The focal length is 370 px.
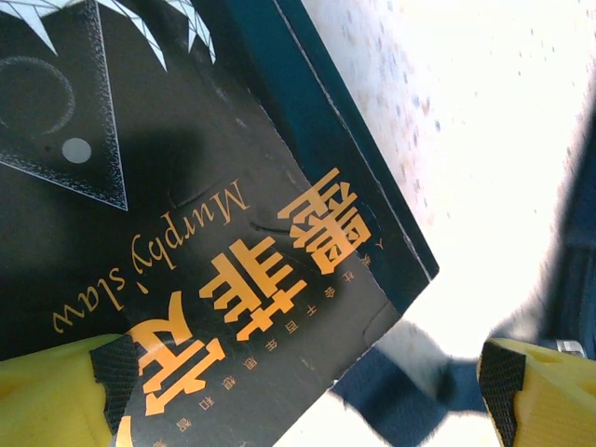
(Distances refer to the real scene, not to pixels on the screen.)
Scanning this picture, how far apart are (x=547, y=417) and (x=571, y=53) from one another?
18.2cm

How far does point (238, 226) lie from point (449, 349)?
4.63 inches

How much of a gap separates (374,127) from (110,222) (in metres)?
0.095

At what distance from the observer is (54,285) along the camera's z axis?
8.8 cm

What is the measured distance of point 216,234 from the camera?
10.2cm

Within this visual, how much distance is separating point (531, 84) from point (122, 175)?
0.583ft

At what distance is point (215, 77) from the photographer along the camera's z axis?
0.098 meters

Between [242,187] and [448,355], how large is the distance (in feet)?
0.407

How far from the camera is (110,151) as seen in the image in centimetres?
9.0

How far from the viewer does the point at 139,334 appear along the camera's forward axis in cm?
9.7

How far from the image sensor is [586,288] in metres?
0.183

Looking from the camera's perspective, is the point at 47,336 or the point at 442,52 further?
the point at 442,52

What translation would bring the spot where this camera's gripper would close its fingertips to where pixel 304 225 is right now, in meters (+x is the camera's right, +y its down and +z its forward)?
(0.001, -0.034, 0.020)

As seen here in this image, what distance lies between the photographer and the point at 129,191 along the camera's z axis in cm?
9.2

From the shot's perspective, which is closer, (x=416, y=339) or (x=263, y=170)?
(x=263, y=170)

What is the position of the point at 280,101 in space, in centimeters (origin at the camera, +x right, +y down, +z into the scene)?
(-0.4, -3.6, 10.6)

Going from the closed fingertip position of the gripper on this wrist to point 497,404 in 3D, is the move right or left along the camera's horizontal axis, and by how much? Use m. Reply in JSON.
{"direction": "right", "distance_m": 0.046}

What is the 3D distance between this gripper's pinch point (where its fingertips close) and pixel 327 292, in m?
0.030

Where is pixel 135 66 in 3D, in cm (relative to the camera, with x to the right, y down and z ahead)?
(-4.0, -3.9, 9.0)

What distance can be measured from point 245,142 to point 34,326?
7.0cm

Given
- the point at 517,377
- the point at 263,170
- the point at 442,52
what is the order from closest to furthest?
the point at 517,377, the point at 263,170, the point at 442,52

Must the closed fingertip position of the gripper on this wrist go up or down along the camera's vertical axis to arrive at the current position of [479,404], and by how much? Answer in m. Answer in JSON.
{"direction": "down", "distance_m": 0.044}

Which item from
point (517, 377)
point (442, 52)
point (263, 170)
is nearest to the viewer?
point (517, 377)

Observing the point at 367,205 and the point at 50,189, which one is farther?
the point at 367,205

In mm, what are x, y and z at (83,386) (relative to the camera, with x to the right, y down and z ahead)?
(-44, 34, 75)

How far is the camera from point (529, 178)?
0.173 meters

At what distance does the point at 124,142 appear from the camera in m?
0.091
